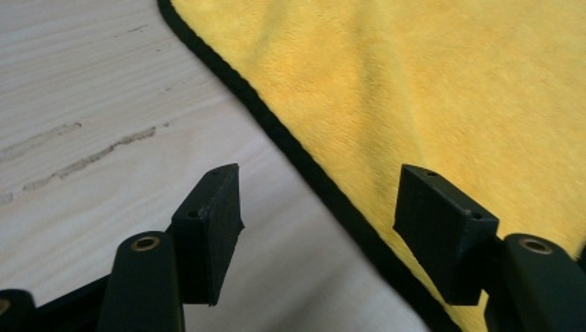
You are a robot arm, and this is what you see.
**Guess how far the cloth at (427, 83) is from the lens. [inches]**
~7.5 inches

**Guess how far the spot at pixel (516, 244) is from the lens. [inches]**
~2.6 inches

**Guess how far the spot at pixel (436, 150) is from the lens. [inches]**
~6.5 inches

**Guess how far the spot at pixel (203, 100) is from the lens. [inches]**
~6.6 inches

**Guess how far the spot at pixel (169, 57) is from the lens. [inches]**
~7.2 inches

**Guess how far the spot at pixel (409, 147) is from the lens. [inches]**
~6.5 inches

